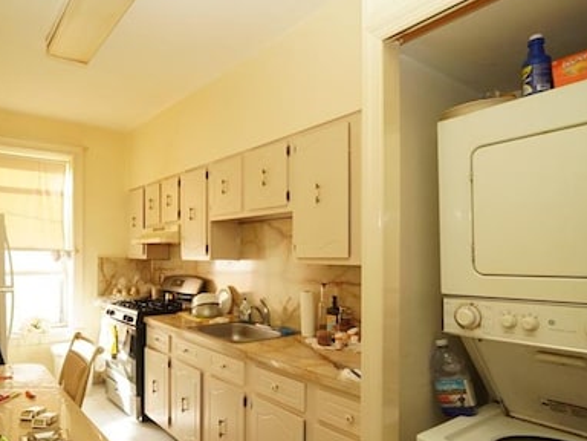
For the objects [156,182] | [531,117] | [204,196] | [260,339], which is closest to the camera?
[531,117]

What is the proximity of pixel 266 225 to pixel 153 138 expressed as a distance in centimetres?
172

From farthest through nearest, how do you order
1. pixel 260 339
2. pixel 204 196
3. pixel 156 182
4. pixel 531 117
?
pixel 156 182
pixel 204 196
pixel 260 339
pixel 531 117

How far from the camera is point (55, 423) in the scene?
124 centimetres

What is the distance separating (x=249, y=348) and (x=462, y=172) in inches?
54.9

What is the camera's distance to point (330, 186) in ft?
6.82

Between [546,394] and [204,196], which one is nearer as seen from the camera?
[546,394]

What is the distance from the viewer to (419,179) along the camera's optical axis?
1327 mm

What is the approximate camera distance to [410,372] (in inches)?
48.4

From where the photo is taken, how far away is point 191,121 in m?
3.24

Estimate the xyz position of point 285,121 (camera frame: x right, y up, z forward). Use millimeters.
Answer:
(-75, 573, 2390)

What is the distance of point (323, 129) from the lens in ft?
7.03

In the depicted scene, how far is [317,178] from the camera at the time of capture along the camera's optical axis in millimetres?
2144

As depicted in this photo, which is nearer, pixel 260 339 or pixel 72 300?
pixel 260 339

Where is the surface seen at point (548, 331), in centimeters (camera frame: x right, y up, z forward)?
(58, -26, 100)

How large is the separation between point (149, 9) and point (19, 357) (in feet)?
10.7

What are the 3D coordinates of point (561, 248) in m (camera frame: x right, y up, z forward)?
(0.60, -0.07, 1.00)

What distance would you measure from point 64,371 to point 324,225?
1.56 meters

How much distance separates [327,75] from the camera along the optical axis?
219cm

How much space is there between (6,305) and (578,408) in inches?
117

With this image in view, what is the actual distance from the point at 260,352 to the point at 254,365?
81 millimetres

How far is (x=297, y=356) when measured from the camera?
76.4 inches
